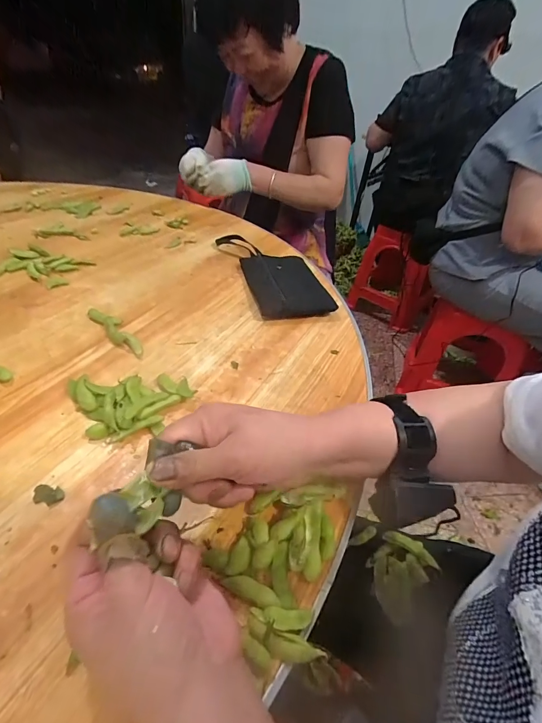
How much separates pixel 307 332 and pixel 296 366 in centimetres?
7.6

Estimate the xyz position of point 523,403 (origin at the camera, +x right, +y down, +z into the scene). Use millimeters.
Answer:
(205, 34, 293)

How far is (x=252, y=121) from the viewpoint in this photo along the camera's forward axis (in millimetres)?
922

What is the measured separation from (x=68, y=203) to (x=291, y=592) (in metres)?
0.829

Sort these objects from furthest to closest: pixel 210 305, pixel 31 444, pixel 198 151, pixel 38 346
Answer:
pixel 198 151
pixel 210 305
pixel 38 346
pixel 31 444

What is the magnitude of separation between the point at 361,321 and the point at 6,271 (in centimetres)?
149.2

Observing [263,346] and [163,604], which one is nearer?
[163,604]

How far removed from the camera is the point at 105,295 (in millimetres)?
523

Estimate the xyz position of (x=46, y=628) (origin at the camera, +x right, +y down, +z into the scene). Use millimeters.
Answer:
(-143, 171, 231)

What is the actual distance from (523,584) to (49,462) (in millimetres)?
367

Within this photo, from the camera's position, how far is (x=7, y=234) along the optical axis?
639 millimetres

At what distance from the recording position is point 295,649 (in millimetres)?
224

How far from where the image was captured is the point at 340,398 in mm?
410

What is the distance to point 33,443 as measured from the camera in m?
0.334

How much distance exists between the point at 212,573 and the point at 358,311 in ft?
5.428

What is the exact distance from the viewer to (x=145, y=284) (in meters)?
0.546

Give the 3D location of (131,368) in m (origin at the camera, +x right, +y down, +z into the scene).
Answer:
(-0.162, 0.008, 0.418)

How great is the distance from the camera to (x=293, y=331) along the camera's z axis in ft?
1.634

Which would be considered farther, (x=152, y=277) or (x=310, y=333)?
(x=152, y=277)

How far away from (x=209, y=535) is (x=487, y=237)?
110.4 centimetres

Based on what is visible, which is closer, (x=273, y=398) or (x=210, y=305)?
(x=273, y=398)

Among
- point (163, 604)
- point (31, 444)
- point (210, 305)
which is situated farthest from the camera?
point (210, 305)

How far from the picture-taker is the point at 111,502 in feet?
0.716
